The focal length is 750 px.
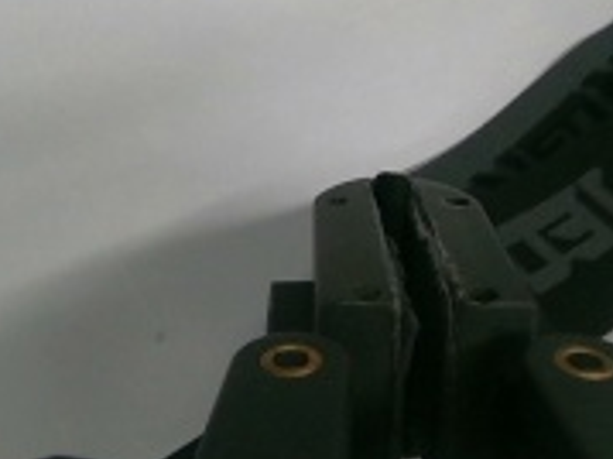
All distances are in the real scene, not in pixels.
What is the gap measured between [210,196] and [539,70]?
0.098m

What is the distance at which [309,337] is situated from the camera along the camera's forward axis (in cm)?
7.6

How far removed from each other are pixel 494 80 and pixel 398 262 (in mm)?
105

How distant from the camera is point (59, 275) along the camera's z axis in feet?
0.435

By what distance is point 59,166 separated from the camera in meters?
0.141

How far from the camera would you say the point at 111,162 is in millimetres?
144

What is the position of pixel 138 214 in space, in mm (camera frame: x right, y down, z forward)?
(-32, -3, 142)

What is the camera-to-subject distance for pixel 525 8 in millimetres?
201

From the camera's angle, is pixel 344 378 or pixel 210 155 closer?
pixel 344 378

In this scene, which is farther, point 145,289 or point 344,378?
point 145,289

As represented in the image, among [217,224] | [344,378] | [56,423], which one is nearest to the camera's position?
[344,378]

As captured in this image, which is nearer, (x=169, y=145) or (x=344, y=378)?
(x=344, y=378)

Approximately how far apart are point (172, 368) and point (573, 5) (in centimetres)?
15.3

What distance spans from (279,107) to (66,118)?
1.74 inches

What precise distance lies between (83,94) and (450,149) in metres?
0.081

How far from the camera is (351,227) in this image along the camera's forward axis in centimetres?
9.6

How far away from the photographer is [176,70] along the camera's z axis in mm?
158

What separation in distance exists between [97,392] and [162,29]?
0.259 feet

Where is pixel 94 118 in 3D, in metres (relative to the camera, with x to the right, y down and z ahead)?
(-0.042, -0.022, 0.147)

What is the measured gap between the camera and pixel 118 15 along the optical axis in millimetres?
159

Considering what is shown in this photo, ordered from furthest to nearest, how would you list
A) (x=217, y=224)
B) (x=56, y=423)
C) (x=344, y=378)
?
(x=217, y=224) > (x=56, y=423) > (x=344, y=378)

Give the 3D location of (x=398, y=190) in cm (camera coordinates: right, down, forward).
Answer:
(1.5, -0.6, 11.8)

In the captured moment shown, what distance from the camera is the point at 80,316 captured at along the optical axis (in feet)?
0.429
